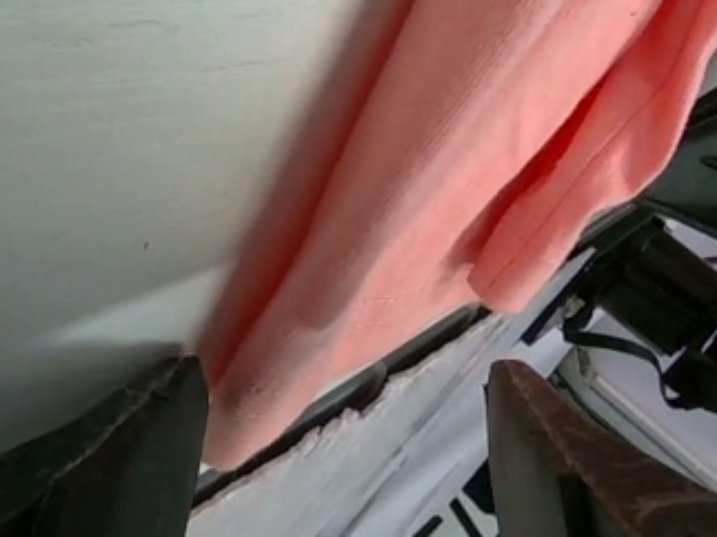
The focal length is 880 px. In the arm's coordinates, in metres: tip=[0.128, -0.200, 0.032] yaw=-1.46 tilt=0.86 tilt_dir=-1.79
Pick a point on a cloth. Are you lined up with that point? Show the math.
Cloth: at (498, 58)
Spot straight below the gripper: (289, 332)
Offset right in the image ≈ 0.038 m
Offset up in the image ≈ 0.046 m
Image right, in the arm's axes = (cos(yaw), sin(yaw)) = (cos(-1.46), sin(-1.46)) = (0.111, -0.994)
Image up, in the arm's axes = (-sin(yaw), cos(yaw)) = (0.994, 0.111)
Move = offset right × image right + offset up × image up = 0.038 × (0.111, -0.994) + 0.046 × (0.994, 0.111) = (0.050, -0.033) m
Target = tip + move = (0.128, -0.200) + (0.050, -0.033) = (0.178, -0.233) m
Distance to move = √(0.050² + (-0.033)²) = 0.060 m
Lined up (within 0.02 m)? 0.060 ≥ 0.02, so no
